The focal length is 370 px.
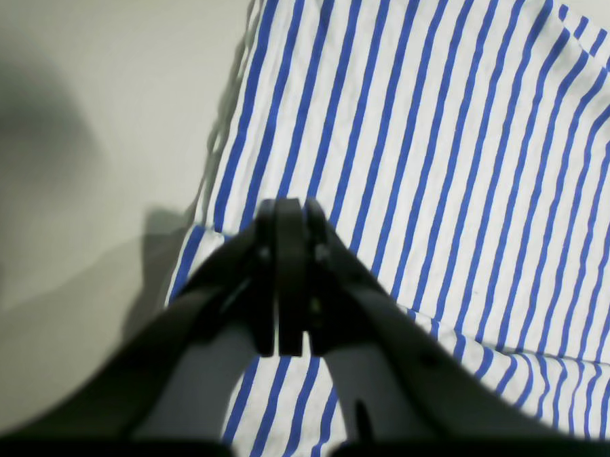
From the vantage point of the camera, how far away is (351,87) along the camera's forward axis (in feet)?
0.708

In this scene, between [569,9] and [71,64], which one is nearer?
[71,64]

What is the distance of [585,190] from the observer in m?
0.268

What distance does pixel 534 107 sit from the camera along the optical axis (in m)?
0.252

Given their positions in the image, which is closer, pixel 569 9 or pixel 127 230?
pixel 127 230

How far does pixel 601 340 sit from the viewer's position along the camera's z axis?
279mm

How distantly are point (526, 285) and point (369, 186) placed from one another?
134 mm

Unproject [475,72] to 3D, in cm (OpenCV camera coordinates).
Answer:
(10.7, -9.9, 23.9)

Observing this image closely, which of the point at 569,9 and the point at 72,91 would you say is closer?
the point at 72,91

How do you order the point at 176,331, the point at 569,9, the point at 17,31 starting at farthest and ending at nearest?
the point at 569,9, the point at 17,31, the point at 176,331

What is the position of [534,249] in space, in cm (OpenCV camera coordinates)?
(15.5, 1.4, 25.7)

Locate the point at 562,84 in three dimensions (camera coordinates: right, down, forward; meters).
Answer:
(0.174, -0.098, 0.258)

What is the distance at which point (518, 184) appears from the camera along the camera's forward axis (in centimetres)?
25.1

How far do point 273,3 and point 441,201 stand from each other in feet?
0.498

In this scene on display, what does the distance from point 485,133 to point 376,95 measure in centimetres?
7.9

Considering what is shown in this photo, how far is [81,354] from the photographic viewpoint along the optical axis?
0.591 ft

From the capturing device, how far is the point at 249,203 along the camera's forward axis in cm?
20.1

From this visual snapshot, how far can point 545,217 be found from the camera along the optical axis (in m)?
0.259

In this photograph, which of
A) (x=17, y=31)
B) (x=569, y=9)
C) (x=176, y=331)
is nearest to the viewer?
(x=176, y=331)

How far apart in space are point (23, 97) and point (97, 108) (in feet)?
0.111

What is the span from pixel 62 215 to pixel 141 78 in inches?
3.18

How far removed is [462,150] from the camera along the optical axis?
238 mm

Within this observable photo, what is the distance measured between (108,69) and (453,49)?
201mm
